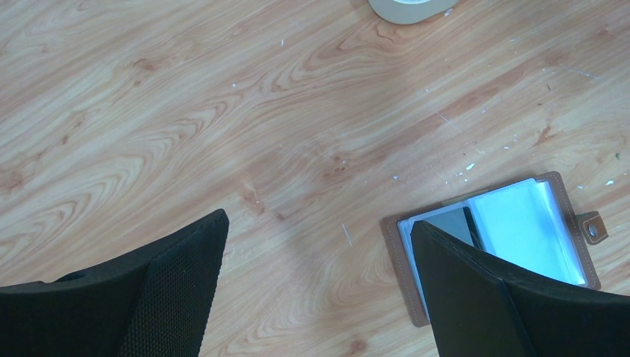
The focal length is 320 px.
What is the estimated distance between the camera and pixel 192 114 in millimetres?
324

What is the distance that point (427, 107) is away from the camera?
1.008ft

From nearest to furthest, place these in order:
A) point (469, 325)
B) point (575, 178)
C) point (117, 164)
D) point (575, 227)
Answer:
point (469, 325)
point (575, 227)
point (575, 178)
point (117, 164)

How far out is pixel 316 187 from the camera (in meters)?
0.311

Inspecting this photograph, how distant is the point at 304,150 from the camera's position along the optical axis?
314 millimetres

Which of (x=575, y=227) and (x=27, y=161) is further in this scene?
(x=27, y=161)

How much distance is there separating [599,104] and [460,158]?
0.138m

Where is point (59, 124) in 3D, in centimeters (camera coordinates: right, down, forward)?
(-27.5, -6.0, 33.4)

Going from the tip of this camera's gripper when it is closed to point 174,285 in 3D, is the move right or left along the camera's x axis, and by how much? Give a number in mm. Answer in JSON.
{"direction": "left", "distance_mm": 43}

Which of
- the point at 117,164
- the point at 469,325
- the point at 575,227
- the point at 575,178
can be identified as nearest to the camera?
the point at 469,325

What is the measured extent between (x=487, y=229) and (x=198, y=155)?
28.2 centimetres

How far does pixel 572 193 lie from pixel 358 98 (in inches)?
8.56

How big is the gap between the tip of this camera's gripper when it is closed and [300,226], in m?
0.163

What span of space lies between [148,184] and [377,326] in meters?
0.265

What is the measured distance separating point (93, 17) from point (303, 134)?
260mm

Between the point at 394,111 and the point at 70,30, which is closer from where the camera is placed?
the point at 394,111

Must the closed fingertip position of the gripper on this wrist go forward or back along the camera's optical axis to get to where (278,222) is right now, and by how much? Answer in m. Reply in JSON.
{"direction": "forward", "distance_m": 0.162}

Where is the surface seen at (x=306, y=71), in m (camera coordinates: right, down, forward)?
(-0.014, -0.110, 0.318)

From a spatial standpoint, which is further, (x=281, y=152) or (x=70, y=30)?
(x=70, y=30)

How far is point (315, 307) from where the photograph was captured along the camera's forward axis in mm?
305

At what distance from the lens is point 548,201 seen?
0.275 metres

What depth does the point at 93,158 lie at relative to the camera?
1.080 feet

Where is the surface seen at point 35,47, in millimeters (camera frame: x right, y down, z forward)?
(-306, -143, 340)

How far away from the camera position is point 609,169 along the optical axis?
0.292 metres

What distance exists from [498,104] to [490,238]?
12.6 centimetres

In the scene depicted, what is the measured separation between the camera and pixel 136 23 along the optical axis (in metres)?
0.334

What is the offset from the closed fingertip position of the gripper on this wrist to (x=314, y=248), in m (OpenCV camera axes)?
(-0.005, 0.045, 0.158)
